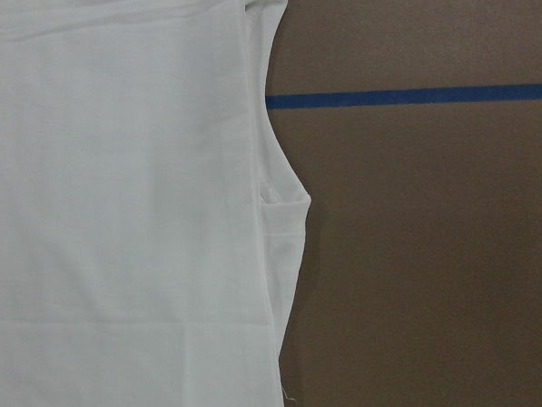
The shirt @ 115,208 is at a depth of thirty-one centimetres.
Point 488,30 lies at roughly twenty-seven centimetres from the camera.
The camera is separated from point 349,226 by twenty-eight centimetres.
